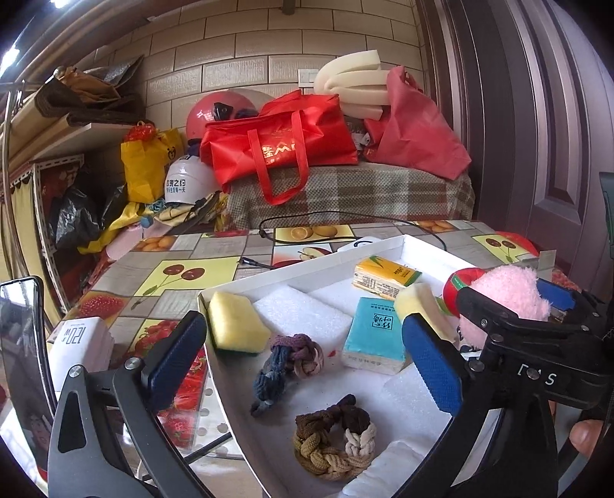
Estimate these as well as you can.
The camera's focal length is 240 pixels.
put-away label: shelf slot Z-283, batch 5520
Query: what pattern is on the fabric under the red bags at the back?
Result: a plaid check
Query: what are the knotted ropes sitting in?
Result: the white bin
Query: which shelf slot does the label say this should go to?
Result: it should go to shelf slot Z-283.
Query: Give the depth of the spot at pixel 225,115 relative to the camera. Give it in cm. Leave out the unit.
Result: 59
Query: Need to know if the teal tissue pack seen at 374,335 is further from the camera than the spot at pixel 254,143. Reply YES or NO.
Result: NO.
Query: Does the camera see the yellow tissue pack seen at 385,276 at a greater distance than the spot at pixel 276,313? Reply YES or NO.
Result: YES.
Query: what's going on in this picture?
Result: a black two-fingered gripper is reaching toward a white bin of small items like knotted ropes, sponges and little packs, on a table with a fruit-patterned cover in a cluttered room.
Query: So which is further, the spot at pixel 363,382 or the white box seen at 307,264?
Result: white box seen at 307,264
